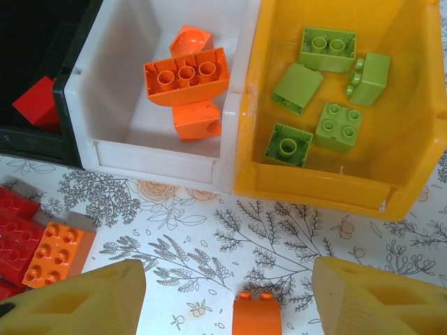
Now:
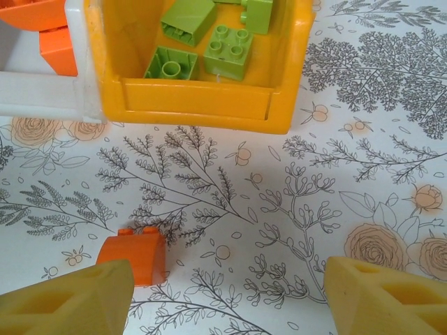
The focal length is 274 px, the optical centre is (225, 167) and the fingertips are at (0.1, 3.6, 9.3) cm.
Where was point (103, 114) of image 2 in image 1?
[232, 190]
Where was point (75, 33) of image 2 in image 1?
[226, 130]
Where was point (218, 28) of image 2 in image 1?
[331, 107]
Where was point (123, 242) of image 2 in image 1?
[251, 310]
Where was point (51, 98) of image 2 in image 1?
[189, 173]
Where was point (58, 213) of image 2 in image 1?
[182, 267]
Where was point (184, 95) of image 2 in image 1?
[309, 182]
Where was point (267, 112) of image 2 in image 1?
[383, 204]
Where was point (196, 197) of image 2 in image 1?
[304, 266]
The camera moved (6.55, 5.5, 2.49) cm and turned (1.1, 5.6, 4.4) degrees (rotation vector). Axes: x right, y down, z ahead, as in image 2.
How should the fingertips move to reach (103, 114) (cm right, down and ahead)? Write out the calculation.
Match in image 1: (232, 190)
Lens distortion: small
Corrected for the turn = (232, 190) rotated by (-1.1, -5.6, -4.4) degrees = (207, 196)
Parallax in x = 207 - 103 = 104 px
Pixels from centre = 207 - 225 = -18 px
Depth = (focal length × move right - pixels from centre × move ahead) / parallax = (274 × 6.55 - (-18) × 2.49) / 104 = (1794.7 - (-44.82)) / 104 = 1839.52 / 104 = 17.7 cm
Right of the camera ≈ -8.0 cm
Down from the camera ≈ -3.5 cm
From the fingertips = (right, down, depth) - fingertips = (-8.0, -3.5, 17.7) - (0.1, 3.6, 9.3) = (-8.1, -7.1, 8.4) cm
Would closing now pinch that exact spot? no
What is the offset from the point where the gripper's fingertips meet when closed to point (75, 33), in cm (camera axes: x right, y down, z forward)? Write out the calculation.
Match in image 1: (226, 130)
Lens distortion: small
Corrected for the turn = (226, 130) rotated by (-1.1, -5.6, -4.4) degrees = (197, 136)
Parallax in x = 197 - 75 = 122 px
Pixels from centre = 197 - 225 = -28 px
Depth = (focal length × move right - pixels from centre × move ahead) / parallax = (274 × 6.55 - (-28) × 2.49) / 122 = (1794.7 - (-69.72)) / 122 = 1864.42 / 122 = 15.3 cm
Right of the camera = (x - centre x) × depth / focal length = (75 - 225) × 15.3 / 274 = -8.4 cm
Down from the camera = (y - centre y) × depth / focal length = (33 - 167) × 15.3 / 274 = -7.5 cm
From the fingertips = (right, down, depth) - fingertips = (-8.4, -7.5, 15.3) - (0.1, 3.6, 9.3) = (-8.5, -11.1, 6.0) cm
Would closing now pinch that exact spot? no
